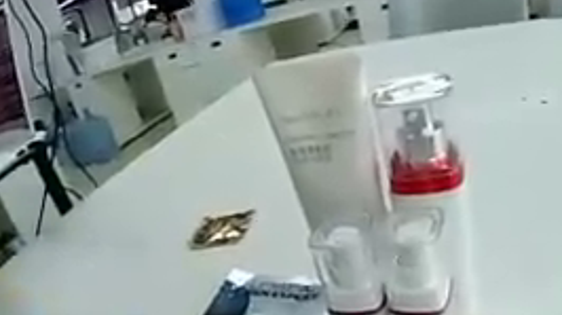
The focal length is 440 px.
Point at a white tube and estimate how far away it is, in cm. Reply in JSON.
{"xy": [313, 96], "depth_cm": 21.5}
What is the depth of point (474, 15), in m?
1.086
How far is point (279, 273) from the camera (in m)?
0.375
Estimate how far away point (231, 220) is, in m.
0.489
